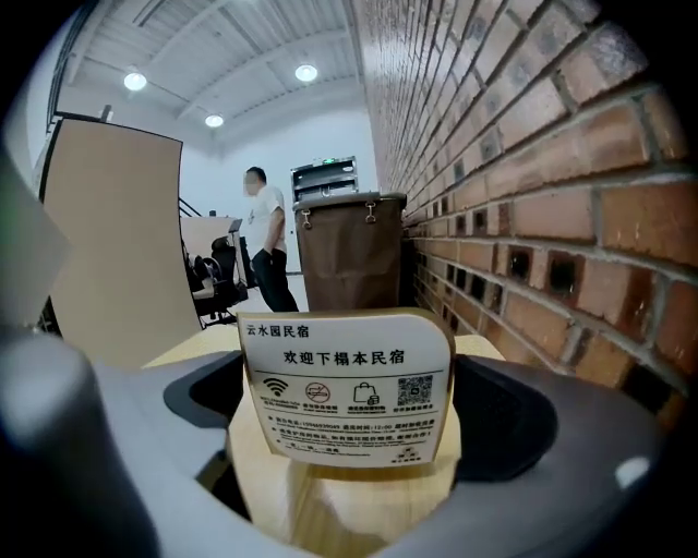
(1) At which pixel can you see the card stand, and how far away, in millimetres?
Solution: (347, 381), 74 mm
(2) how far away is the surface at (334, 237) from the surface at (325, 282)
I need it in millimetres.
Solution: approximately 165 mm
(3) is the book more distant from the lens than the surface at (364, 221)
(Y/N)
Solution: I don't see the book anywhere in the frame.
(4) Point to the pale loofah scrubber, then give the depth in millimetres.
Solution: I can't find the pale loofah scrubber in this picture.
